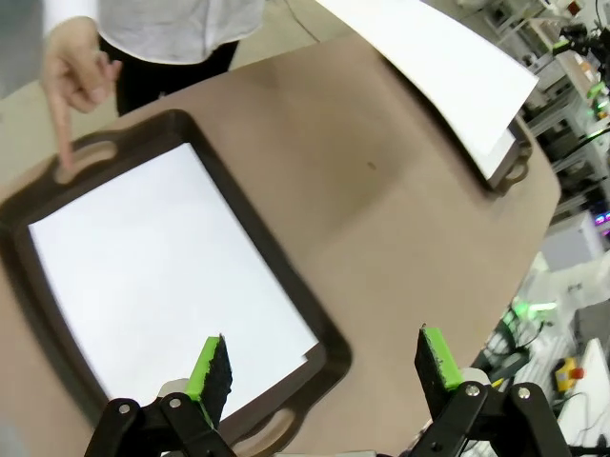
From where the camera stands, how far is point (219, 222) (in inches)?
15.64

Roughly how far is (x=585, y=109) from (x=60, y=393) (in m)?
2.79

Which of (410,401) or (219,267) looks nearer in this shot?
(219,267)

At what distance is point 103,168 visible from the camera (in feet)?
1.17

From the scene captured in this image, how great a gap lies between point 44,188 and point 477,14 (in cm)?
417.5

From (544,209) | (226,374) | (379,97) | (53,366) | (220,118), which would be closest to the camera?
(226,374)

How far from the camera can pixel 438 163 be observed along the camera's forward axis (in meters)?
0.58

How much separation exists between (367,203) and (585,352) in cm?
98.9

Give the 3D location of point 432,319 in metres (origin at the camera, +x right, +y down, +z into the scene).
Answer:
(0.185, 0.113, 0.488)

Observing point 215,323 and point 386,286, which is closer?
point 215,323

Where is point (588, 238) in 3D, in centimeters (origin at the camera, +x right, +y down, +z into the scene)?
(170.8, -3.7, 161.3)

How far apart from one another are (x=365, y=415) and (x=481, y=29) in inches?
150.75

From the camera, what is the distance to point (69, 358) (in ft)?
0.95

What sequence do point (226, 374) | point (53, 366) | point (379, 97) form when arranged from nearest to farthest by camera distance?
point (226, 374)
point (53, 366)
point (379, 97)

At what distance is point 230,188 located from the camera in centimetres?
40.0

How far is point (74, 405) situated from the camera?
0.28 m

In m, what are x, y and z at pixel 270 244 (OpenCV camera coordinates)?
(-0.046, 0.000, 0.403)

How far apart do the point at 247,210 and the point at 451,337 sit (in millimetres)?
362

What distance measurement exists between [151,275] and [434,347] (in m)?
0.32

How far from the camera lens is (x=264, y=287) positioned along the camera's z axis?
1.309ft

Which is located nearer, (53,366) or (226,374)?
(226,374)

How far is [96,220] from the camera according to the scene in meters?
0.34

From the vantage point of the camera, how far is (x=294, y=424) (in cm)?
34.8
